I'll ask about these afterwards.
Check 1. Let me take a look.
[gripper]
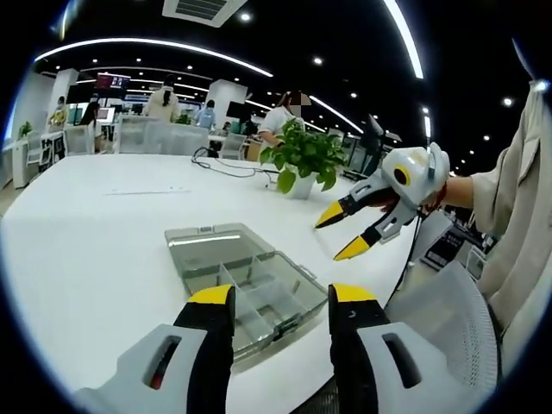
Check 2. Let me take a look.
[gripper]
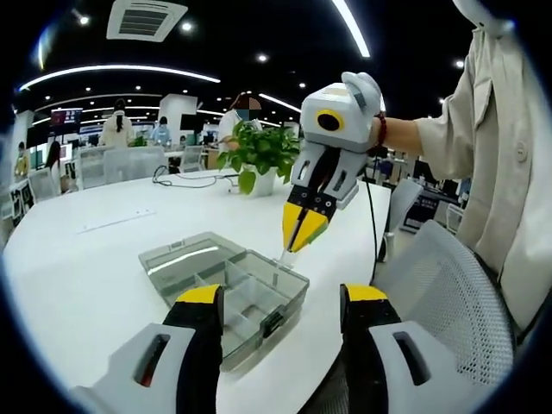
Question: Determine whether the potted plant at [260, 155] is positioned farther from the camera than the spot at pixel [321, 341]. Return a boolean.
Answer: True

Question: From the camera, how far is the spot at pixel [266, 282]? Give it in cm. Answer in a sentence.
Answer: That's 27.2 centimeters.

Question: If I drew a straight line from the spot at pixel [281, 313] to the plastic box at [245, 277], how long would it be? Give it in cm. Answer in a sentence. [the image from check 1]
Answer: It's about 7.8 centimeters.

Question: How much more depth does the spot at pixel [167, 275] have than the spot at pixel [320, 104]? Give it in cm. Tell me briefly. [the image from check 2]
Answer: Close to 6.6 centimeters.

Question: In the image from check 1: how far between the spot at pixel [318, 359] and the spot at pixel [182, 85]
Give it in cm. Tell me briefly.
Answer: approx 699.5 centimeters

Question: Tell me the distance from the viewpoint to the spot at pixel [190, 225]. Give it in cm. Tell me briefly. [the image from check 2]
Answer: 42.9 centimeters from the camera.

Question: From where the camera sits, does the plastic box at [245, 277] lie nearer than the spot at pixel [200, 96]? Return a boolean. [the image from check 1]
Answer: True

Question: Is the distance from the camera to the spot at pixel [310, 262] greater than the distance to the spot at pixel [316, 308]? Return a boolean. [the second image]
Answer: True

